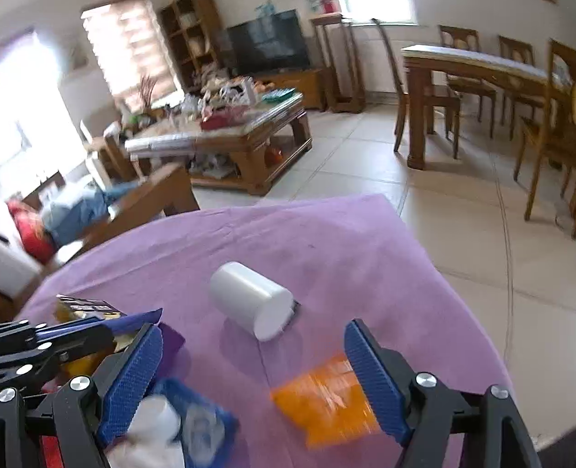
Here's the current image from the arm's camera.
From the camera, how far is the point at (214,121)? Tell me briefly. It's about 1.59 meters away.
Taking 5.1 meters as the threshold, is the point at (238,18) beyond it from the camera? No.
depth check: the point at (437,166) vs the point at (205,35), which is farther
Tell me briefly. Probably the point at (205,35).
